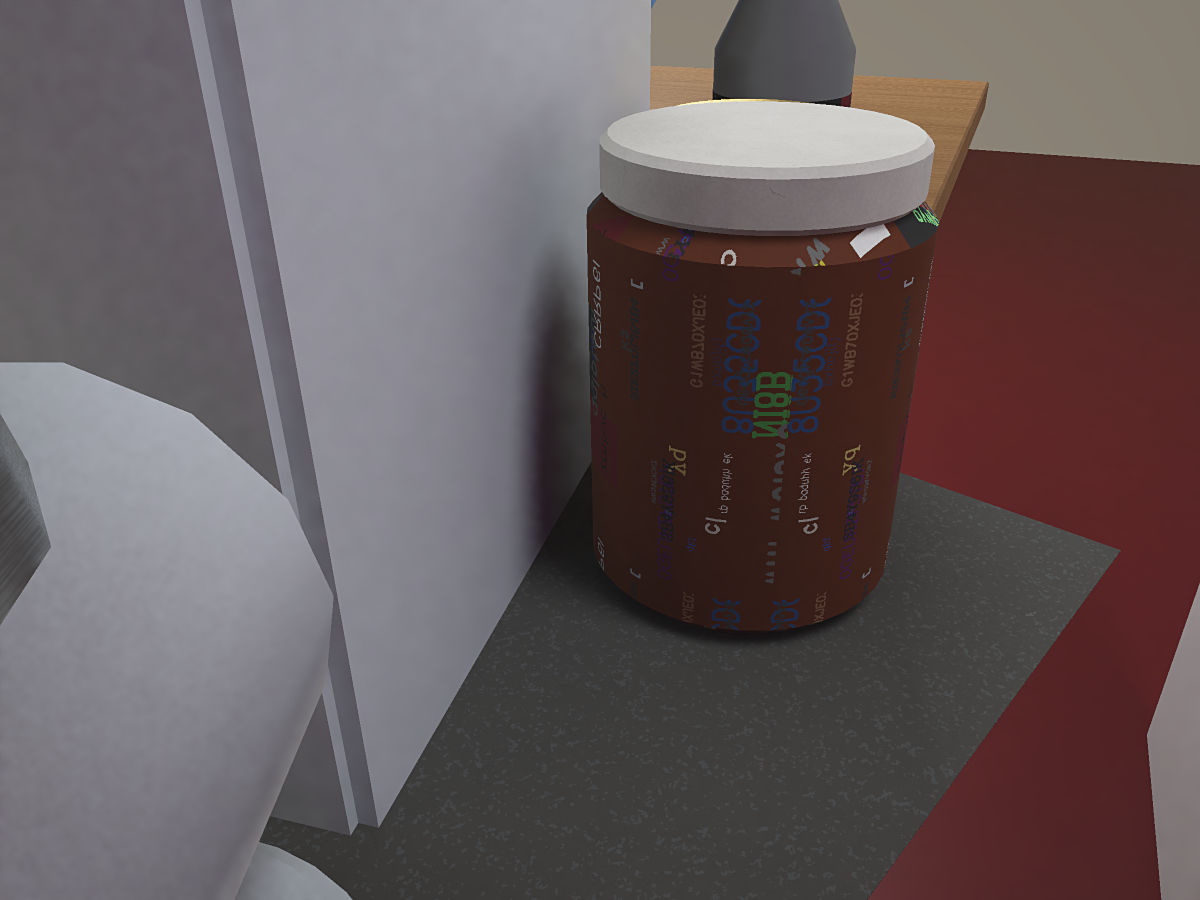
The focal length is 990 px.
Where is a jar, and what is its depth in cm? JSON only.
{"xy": [754, 354], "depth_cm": 22.5}
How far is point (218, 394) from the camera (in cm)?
16.5
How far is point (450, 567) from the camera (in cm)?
23.8
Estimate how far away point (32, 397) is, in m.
0.116
